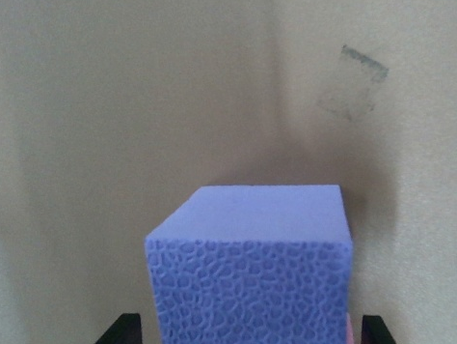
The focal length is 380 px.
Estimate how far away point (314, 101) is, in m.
0.148
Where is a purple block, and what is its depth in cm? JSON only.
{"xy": [249, 262], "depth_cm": 10.4}
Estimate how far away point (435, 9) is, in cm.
13.5
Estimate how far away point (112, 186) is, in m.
0.167
